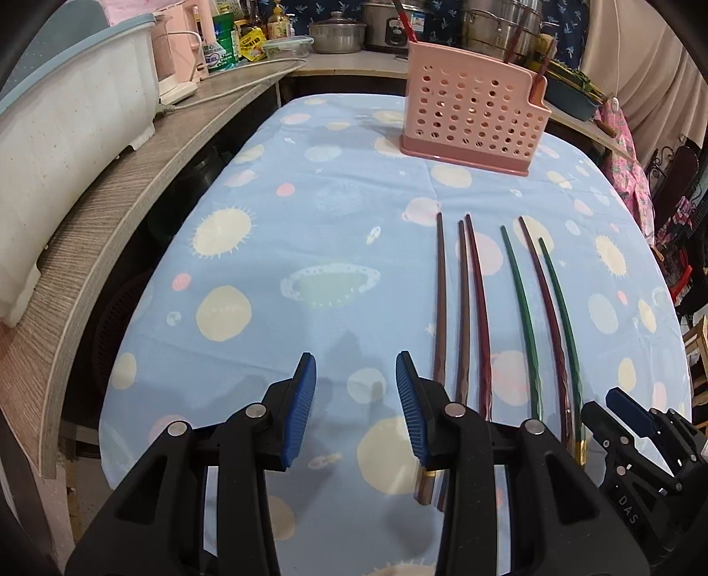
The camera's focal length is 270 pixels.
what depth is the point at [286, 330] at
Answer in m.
0.185
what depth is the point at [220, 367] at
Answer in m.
0.168
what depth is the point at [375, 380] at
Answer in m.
0.167
